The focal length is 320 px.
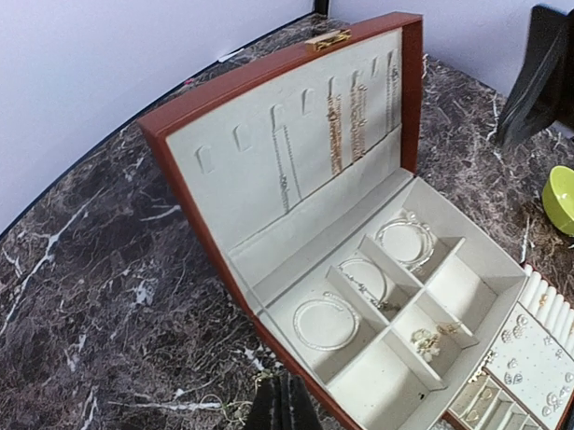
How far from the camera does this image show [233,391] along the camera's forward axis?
0.26 meters

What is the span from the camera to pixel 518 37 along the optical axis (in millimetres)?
490

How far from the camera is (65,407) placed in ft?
0.77

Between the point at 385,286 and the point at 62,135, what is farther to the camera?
the point at 62,135

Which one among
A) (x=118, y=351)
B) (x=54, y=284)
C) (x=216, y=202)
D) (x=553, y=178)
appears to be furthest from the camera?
(x=553, y=178)

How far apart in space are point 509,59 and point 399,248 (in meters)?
0.57

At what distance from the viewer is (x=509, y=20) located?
478 millimetres

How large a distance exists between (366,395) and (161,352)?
0.659 feet

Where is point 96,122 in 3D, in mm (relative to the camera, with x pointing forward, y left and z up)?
(431, 300, 148)

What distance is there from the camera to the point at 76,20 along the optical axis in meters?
0.31

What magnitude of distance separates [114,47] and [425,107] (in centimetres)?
50.7

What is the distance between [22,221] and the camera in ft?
1.16

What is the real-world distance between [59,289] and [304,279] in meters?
0.29

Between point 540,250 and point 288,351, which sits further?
point 540,250

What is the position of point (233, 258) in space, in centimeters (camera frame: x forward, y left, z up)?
(22.8, 3.8, -3.2)

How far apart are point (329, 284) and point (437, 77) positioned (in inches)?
19.14

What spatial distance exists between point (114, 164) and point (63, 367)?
0.919 feet

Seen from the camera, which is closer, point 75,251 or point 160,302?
point 160,302

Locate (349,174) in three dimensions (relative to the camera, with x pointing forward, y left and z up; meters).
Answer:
(0.274, -0.054, 0.035)

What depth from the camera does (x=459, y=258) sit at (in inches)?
13.20

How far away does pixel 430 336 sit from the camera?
28.8 cm

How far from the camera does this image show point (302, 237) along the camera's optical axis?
27.2 cm

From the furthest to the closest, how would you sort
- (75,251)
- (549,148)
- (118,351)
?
(549,148) → (75,251) → (118,351)
